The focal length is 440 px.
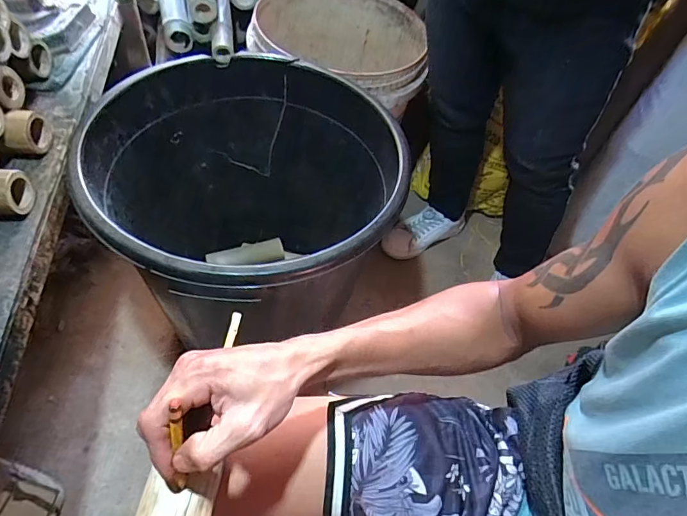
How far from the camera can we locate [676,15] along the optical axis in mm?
956

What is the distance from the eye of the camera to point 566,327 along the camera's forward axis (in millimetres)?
356

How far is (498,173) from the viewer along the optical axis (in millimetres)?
1178

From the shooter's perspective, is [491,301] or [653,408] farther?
[491,301]

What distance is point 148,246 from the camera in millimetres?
521

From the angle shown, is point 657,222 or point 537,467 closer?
point 657,222

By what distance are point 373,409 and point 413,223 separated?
0.831 m

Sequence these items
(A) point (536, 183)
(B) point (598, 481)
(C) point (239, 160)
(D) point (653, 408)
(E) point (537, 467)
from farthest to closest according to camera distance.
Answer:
(C) point (239, 160) > (A) point (536, 183) > (E) point (537, 467) > (B) point (598, 481) > (D) point (653, 408)

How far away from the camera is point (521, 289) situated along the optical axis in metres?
0.397

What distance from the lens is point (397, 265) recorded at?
1.198m

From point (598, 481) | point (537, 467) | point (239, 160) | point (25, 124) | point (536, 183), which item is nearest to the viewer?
point (598, 481)

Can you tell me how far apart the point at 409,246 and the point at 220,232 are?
0.496 m

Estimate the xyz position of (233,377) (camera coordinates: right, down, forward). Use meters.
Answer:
(-0.078, 0.084, 0.311)

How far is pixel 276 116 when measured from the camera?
0.874 meters

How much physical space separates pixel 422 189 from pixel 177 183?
72.6cm

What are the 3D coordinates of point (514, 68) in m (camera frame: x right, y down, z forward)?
(0.282, -0.312, 0.723)

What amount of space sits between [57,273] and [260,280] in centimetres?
77.2

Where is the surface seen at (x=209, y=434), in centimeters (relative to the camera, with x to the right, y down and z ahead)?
(-9.0, 11.8, 29.5)

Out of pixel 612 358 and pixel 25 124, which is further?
pixel 25 124

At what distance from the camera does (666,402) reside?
24.8 cm

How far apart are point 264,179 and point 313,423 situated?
672 millimetres

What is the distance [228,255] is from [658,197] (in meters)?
0.900

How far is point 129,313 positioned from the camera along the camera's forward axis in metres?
1.048
